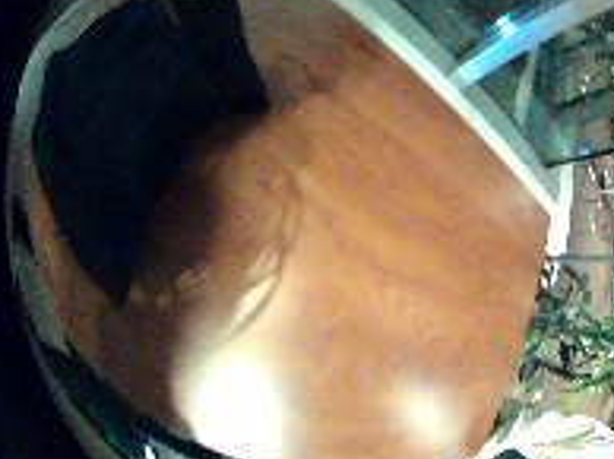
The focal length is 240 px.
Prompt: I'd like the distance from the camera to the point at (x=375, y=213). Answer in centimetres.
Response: 29.4

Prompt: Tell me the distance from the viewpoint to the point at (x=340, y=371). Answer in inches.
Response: 11.2

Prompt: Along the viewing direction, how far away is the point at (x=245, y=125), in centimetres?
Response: 27.3

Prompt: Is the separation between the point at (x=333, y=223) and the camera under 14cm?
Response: No

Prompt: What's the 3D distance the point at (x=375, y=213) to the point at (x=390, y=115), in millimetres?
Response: 143

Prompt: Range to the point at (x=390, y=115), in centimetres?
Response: 29.7

